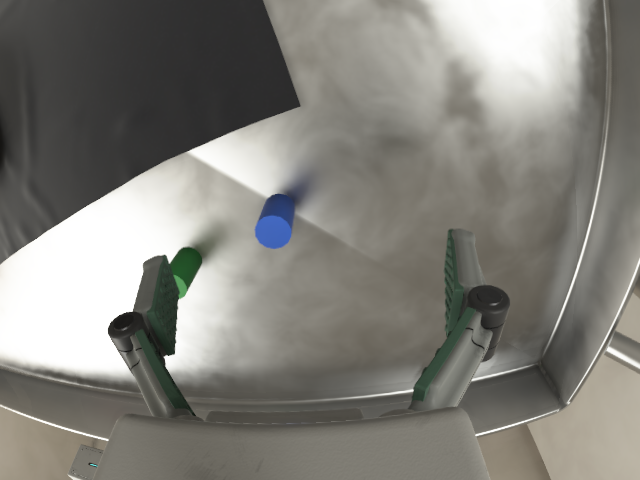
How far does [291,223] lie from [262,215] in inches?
0.84

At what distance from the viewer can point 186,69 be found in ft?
0.69

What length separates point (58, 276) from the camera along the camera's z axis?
0.30 meters

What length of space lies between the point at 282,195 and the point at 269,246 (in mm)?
48

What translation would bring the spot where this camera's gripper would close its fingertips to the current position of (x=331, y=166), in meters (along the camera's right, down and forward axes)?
(0.016, -0.068, 0.093)

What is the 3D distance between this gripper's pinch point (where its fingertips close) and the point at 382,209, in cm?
13.0

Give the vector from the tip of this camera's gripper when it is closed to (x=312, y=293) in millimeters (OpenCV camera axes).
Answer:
(0, 39, 148)

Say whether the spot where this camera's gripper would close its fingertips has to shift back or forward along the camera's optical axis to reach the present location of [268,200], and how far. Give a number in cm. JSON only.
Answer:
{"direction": "forward", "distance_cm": 9.5}

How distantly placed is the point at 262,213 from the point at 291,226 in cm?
2.4

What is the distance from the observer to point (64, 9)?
0.17m

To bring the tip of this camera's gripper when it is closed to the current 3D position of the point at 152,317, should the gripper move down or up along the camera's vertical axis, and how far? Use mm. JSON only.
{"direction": "down", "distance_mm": 19}

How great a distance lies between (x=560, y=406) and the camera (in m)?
0.30

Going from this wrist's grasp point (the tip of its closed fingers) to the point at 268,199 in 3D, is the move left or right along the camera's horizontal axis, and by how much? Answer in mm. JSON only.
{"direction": "left", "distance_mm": 34}

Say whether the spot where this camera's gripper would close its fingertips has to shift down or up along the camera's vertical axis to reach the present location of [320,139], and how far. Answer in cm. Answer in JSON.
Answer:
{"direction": "up", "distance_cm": 8.7}

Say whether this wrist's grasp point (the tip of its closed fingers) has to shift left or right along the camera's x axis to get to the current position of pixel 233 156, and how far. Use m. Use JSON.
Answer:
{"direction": "left", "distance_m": 0.061}

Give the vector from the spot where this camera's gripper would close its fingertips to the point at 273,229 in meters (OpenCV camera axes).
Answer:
(-0.025, -0.019, 0.067)

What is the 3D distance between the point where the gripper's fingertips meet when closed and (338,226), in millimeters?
121

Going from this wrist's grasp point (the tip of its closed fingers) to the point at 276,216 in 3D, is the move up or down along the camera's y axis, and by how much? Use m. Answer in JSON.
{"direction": "up", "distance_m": 0.027}

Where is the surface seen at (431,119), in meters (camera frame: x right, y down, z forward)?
(0.086, -0.093, 0.232)

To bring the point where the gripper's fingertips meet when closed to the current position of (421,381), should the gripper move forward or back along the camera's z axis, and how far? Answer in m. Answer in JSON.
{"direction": "back", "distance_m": 0.081}
